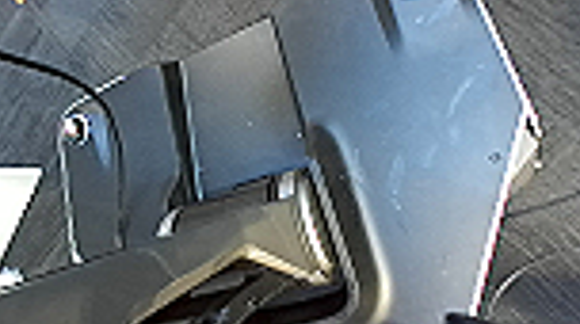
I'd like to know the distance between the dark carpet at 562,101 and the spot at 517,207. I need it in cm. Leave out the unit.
18.5
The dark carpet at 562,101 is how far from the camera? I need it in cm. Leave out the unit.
54.5
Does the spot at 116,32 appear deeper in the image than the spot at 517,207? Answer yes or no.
yes
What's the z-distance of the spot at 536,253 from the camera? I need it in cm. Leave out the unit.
55.6
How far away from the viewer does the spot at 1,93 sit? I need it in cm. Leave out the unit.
97.0
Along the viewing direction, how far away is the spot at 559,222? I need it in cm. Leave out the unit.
54.7
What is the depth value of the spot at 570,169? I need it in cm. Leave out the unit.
54.3
